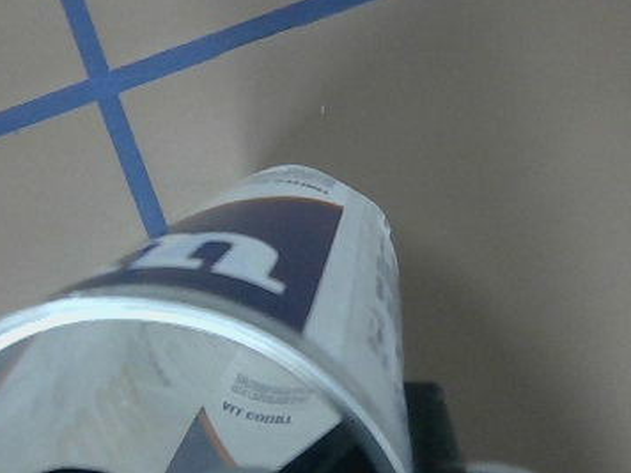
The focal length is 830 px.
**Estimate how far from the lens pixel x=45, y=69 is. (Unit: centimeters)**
35.5 centimetres

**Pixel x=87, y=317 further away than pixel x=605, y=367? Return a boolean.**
false

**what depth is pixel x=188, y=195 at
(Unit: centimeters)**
35.8 centimetres

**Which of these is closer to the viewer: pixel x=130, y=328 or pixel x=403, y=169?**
pixel x=130, y=328

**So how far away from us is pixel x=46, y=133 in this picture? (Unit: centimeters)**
36.0 centimetres

